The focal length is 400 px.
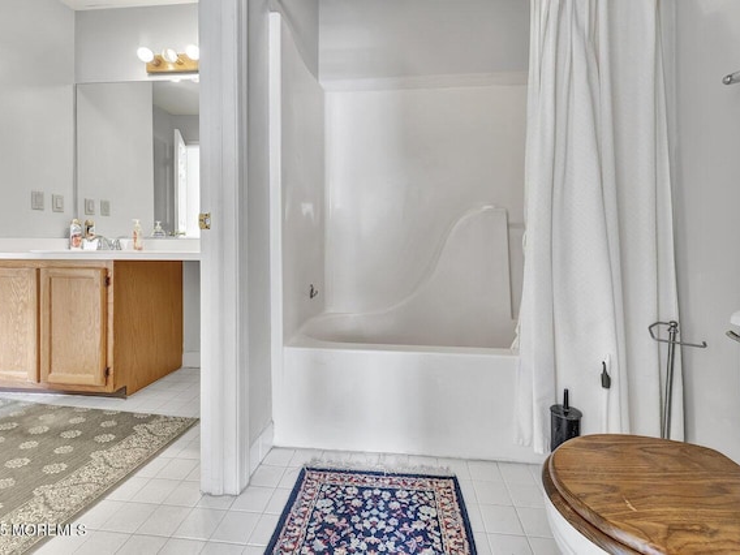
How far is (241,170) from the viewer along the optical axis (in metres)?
1.39

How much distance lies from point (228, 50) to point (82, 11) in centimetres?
233

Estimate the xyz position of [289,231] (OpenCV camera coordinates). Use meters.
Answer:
(-0.37, -0.21, 1.87)

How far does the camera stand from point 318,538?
1.20 meters

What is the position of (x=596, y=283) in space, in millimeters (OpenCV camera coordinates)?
(746, 19, 1311)

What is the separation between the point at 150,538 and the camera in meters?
1.20

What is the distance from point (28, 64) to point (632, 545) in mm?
3628

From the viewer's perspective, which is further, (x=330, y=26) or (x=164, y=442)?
(x=330, y=26)

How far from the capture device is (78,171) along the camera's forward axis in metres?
2.81

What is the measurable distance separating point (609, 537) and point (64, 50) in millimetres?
3747

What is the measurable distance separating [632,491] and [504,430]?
0.91 m

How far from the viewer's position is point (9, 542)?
46.6 inches

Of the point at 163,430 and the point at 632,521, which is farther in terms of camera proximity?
the point at 163,430

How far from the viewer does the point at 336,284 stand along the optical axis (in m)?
2.61

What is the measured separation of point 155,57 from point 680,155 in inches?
118

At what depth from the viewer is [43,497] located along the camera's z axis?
4.58 feet

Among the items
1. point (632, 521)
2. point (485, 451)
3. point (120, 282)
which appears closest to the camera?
point (632, 521)

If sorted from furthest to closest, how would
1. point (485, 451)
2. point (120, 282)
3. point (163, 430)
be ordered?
point (120, 282), point (163, 430), point (485, 451)

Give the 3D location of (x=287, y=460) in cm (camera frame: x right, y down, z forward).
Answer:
(-34, 75, 165)

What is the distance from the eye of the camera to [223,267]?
139cm

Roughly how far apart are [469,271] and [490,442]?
1028 mm

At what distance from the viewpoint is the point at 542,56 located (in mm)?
1395

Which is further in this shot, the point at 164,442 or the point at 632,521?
the point at 164,442
